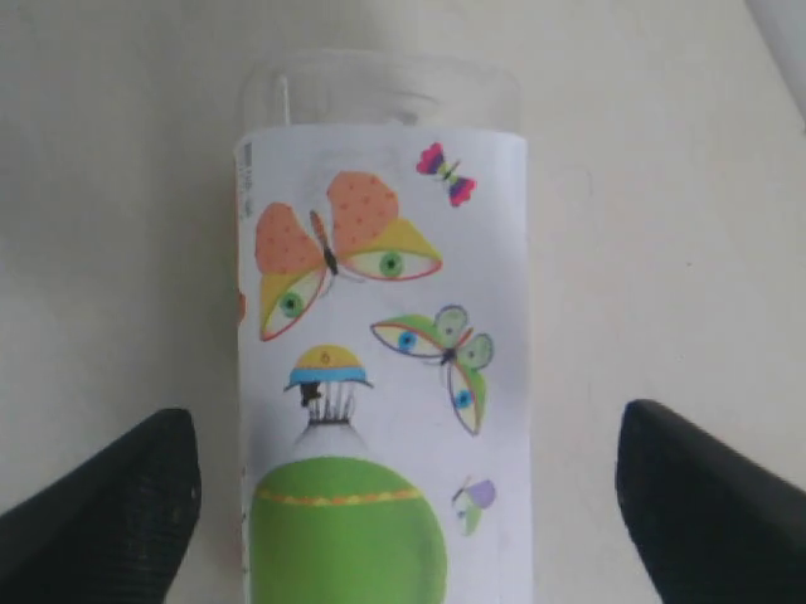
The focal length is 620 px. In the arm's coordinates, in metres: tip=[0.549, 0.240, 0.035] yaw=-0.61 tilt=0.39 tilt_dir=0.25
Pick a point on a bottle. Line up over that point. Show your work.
Bottle: at (378, 290)
Going straight down, the gripper lands at: (409, 452)
Offset right in the image ≈ -0.007 m
Offset up in the image ≈ 0.031 m
Image right, in the arm's axes = (cos(yaw), sin(yaw)) = (cos(-0.61), sin(-0.61)) = (0.820, -0.573)
Image up, in the arm's axes = (-sin(yaw), cos(yaw)) = (0.573, 0.820)
Move = offset right × image right + offset up × image up = -0.007 × (0.820, -0.573) + 0.031 × (0.573, 0.820) = (0.012, 0.029) m
Goal = tip + move = (0.549, 0.240) + (0.012, 0.029) = (0.561, 0.269) m
Distance to move = √(0.012² + 0.029²) = 0.031 m
Already lined up (within 0.02 m)? 0.031 ≥ 0.02, so no
